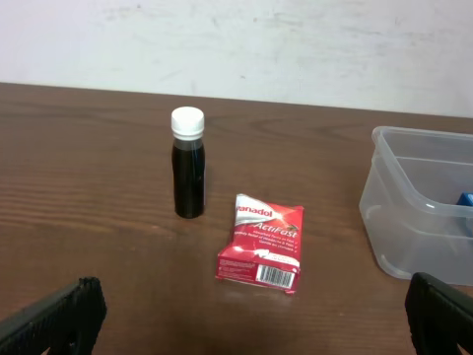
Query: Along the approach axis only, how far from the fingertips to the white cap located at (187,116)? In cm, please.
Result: Around 20.8 centimetres
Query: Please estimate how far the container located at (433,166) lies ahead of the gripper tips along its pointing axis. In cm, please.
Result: Around 23.6 centimetres
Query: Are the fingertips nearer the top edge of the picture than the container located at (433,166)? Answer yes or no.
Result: No
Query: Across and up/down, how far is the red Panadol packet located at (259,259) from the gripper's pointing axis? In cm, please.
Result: Right by 1.0 centimetres; down by 10.6 centimetres
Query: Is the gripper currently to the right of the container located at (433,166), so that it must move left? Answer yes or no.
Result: No
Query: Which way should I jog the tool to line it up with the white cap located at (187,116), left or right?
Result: Left
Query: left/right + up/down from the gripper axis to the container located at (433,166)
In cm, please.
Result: Right by 19.5 centimetres; down by 6.4 centimetres
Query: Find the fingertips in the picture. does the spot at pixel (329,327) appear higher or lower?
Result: Lower
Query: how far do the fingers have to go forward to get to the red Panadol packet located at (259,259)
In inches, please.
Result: Around 5.5 inches
